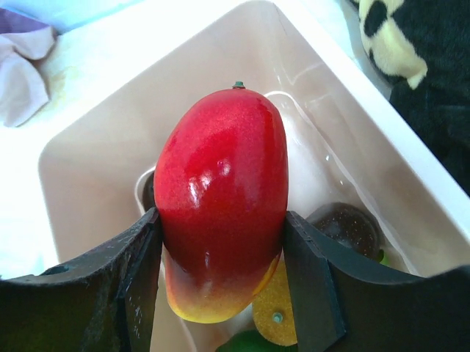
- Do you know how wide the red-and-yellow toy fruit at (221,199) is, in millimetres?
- I'd say 61 mm.
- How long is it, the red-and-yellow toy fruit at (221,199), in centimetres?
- Around 11.0 cm long.
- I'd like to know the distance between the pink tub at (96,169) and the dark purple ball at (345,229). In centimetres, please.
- About 20.6 cm, straight-line.
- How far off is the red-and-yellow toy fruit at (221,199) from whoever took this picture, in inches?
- Depth: 4.6 in.
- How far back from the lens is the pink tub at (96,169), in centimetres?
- Close to 24.2 cm.
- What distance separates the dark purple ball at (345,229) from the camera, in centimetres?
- 21.1 cm.
